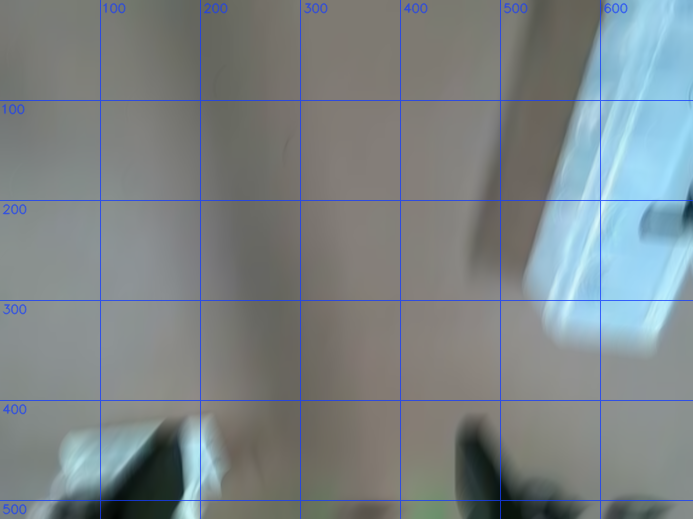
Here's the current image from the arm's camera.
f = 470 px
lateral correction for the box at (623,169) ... right
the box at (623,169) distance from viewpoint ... 432 millimetres
